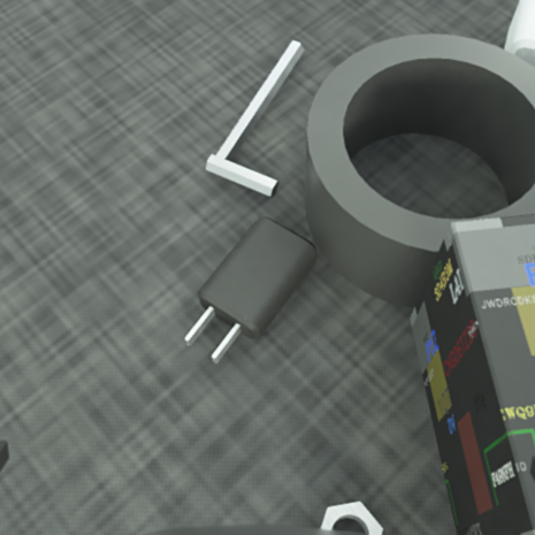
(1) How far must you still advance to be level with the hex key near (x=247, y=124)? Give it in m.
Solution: Close to 0.200 metres.
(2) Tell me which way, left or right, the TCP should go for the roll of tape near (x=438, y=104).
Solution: I'm going with right.
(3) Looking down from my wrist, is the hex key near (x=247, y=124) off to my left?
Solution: Yes
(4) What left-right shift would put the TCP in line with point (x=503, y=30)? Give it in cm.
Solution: Probably 11.6 centimetres to the right.
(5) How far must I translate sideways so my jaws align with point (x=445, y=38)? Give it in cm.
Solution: Approximately 6.9 centimetres to the right.
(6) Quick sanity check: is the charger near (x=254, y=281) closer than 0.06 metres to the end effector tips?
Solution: No
